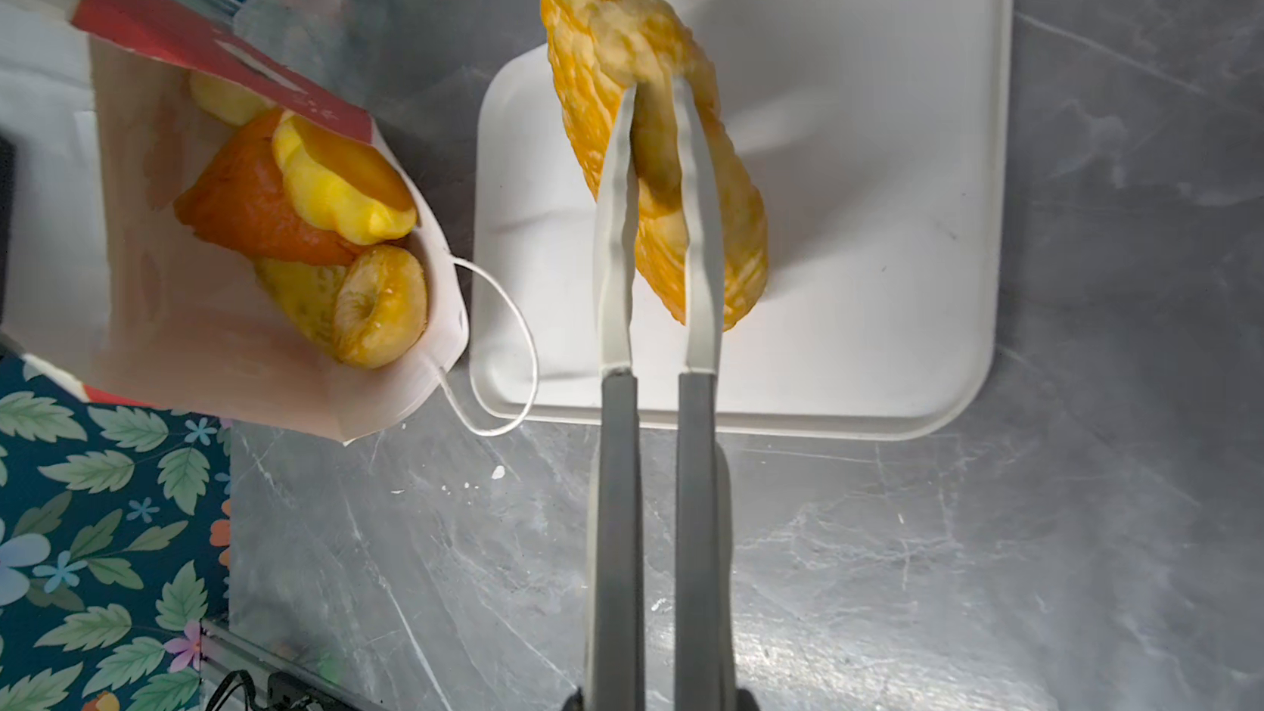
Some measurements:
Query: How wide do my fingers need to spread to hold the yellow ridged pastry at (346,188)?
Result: 57mm
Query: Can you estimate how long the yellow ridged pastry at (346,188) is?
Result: 94mm
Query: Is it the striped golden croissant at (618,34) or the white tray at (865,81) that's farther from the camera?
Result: the white tray
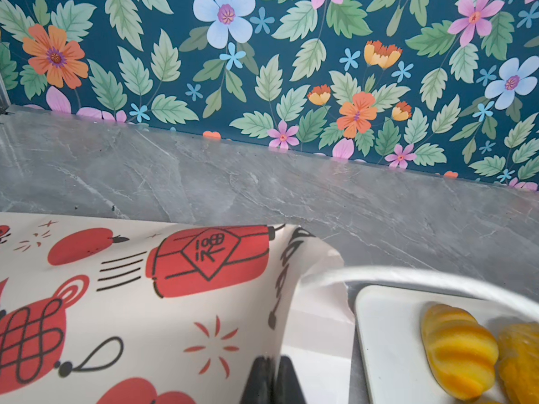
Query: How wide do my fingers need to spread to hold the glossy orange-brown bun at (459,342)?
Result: 67mm
